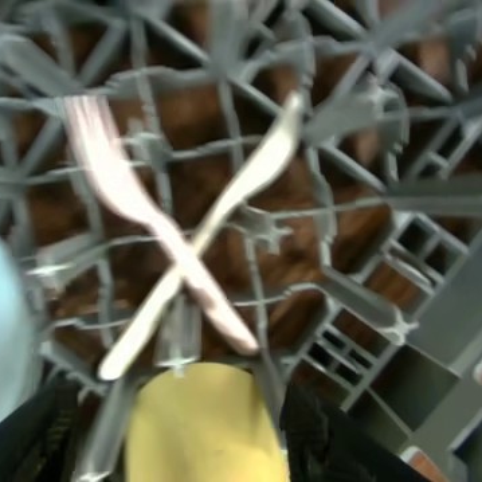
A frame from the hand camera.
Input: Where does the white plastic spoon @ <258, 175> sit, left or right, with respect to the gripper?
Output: Right
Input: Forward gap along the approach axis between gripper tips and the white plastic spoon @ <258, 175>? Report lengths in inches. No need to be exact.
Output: Approximately 5 in
